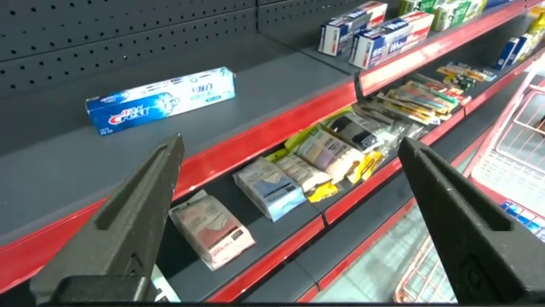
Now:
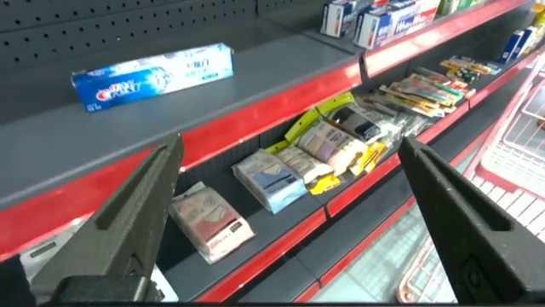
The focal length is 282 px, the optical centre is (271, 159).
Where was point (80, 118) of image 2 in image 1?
[93, 141]
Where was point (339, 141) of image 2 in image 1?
[336, 150]
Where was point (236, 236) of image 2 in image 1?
[237, 244]
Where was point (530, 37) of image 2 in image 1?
[525, 44]
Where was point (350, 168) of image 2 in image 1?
[347, 176]
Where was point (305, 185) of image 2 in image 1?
[303, 193]
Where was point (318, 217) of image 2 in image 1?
[317, 224]
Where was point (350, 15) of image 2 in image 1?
[346, 35]
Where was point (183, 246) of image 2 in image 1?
[187, 254]
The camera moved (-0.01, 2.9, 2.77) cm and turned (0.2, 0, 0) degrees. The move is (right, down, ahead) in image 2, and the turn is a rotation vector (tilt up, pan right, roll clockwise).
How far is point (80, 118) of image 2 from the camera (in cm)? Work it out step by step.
Same point in image 1: (93, 141)
Lens distortion: small
Corrected for the turn = (93, 141) rotated by (-0.2, 0, 0) degrees = (93, 142)
Shift in y = 142 - 118 = 24 px
Pixels from centre = 142 - 159 = -17 px
Depth = (focal length * move down - pixels from centre * move ahead) / shift = (282 * 2.9 - (-17) * 2.77) / 24 = (817.8 - (-47.09)) / 24 = 864.89 / 24 = 36.0 cm
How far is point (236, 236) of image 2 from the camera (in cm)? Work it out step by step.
Same point in image 1: (237, 244)
Lens distortion: small
Corrected for the turn = (237, 244) rotated by (-0.2, 0, 0) degrees = (237, 245)
Shift in y = 245 - 236 = 9 px, too small to triangulate
Depth ~ 67.3 cm
